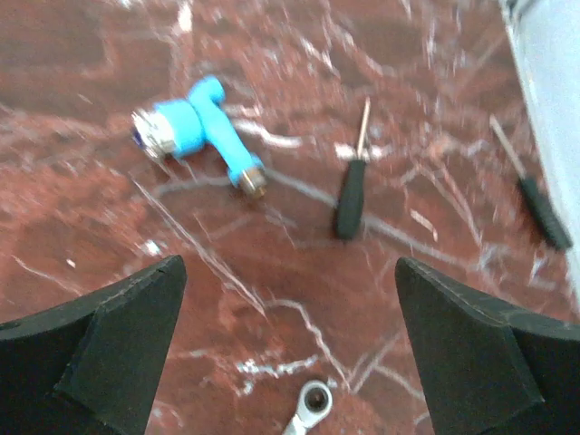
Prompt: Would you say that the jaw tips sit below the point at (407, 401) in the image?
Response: Nope

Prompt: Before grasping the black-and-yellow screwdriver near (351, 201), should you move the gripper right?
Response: Yep

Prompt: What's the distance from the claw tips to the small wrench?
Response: 12.6 centimetres

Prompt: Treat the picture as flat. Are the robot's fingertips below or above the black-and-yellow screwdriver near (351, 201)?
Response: Below

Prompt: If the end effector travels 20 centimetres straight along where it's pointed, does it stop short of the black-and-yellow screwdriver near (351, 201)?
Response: Nope

